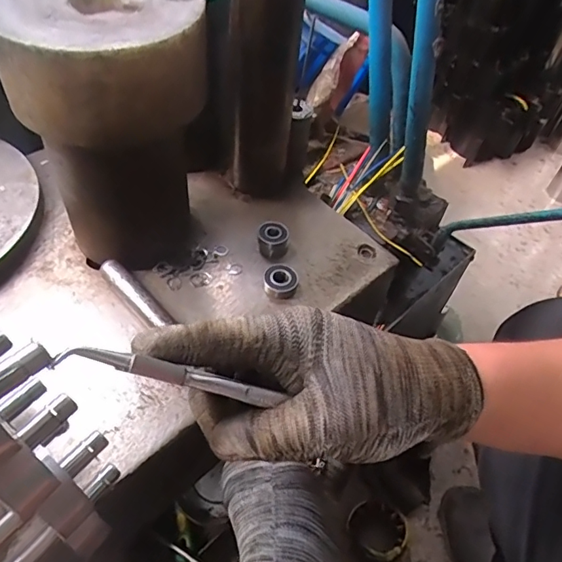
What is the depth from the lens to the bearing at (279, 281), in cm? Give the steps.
Edges: (281, 264), (281, 299)
True span parallel to the image plane ≈ 3.4 cm
Span in the image = 299 - 264 = 35 px
Focal length ≈ 490 px
Distance = focal length · true span / span in the image = 490 · 3.4 / 35 = 47.6 cm
